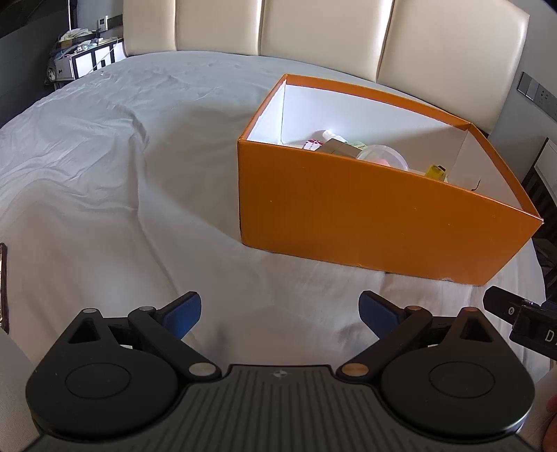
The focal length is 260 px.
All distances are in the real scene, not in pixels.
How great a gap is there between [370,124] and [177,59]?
92.2cm

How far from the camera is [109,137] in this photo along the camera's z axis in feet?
1.28

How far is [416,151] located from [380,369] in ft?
1.26

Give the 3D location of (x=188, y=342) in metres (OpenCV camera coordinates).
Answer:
(-0.075, 0.089, 0.188)

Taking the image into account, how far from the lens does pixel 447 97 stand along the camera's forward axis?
25.82 inches

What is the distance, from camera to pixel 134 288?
210 millimetres

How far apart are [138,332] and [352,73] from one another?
38.05 inches

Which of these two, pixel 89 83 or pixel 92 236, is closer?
pixel 92 236

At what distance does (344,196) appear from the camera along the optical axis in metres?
0.19

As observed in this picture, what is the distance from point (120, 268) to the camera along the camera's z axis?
0.22 meters

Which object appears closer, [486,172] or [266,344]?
[266,344]

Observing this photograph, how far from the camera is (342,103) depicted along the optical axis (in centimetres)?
32.6

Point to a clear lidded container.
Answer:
[382,156]

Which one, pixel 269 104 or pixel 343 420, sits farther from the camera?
pixel 269 104

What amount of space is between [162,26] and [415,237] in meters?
1.40

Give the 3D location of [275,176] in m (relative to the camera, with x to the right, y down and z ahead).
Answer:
(-0.004, -0.040, 0.186)

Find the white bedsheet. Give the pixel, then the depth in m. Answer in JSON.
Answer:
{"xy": [104, 194], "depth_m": 0.288}

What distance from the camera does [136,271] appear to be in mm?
222

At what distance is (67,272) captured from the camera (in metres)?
0.21
